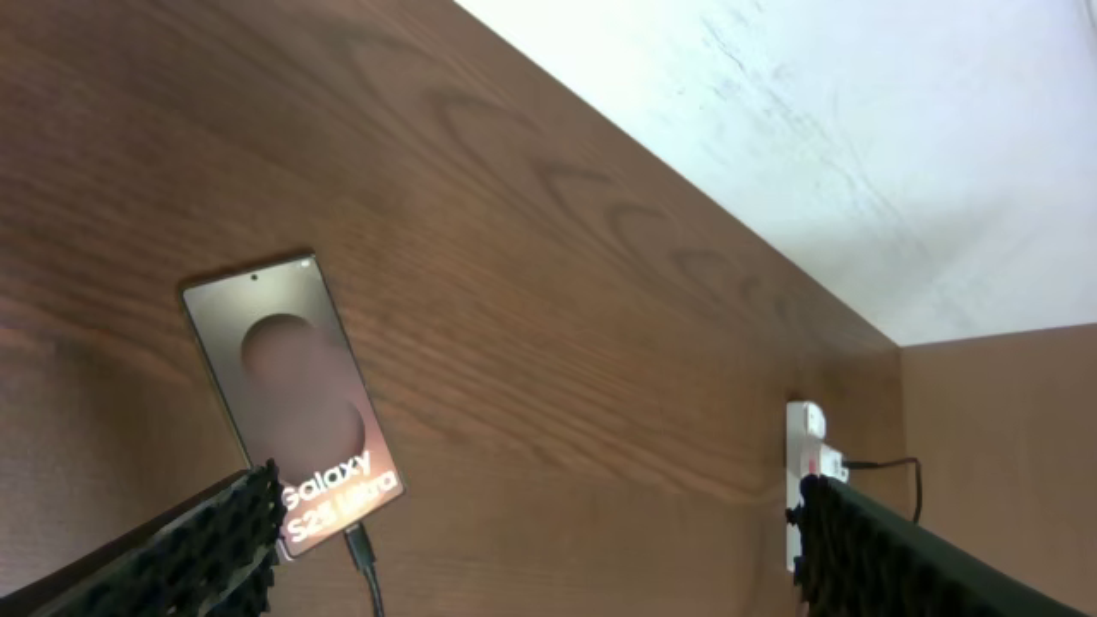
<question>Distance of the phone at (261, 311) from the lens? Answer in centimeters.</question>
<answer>That's 32.1 centimeters.</answer>
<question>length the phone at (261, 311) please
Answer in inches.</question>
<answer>I'd guess 6.4 inches.</answer>
